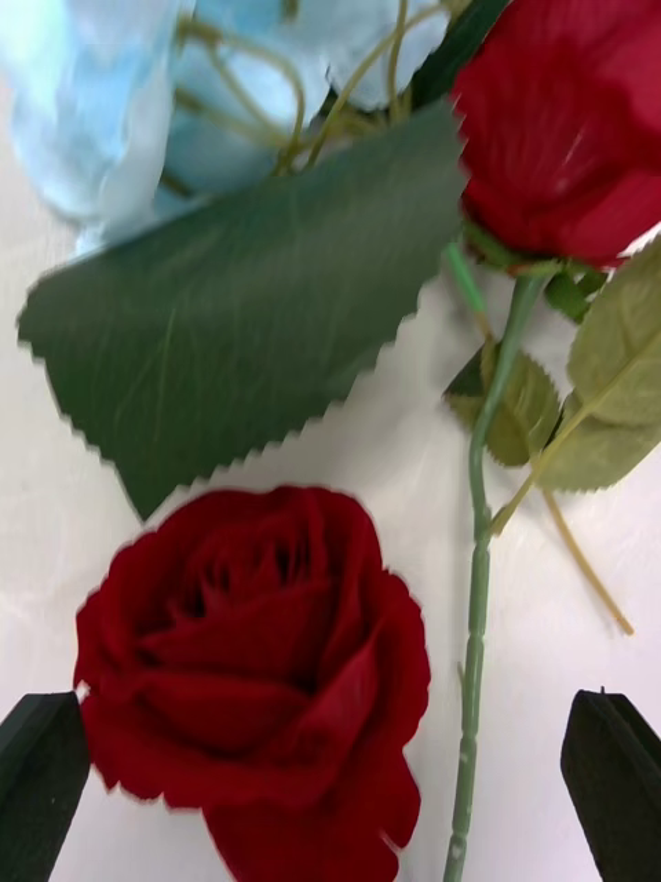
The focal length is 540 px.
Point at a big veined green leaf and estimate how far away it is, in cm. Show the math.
Location: (230, 328)
Endpoints: (65, 414), (461, 191)
Apparent size = √((461 − 65)² + (414 − 191)²) = 454 px
True size ≈ 8.5 cm
Depth = focal length × true size / apparent size = 540 × 8.5 / 454 = 10.1 cm
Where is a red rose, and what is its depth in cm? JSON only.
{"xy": [278, 671], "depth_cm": 11.0}
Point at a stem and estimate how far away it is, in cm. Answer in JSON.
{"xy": [523, 298], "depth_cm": 16.4}
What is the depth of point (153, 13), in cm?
9.8
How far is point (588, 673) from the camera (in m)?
0.211
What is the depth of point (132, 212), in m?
0.111
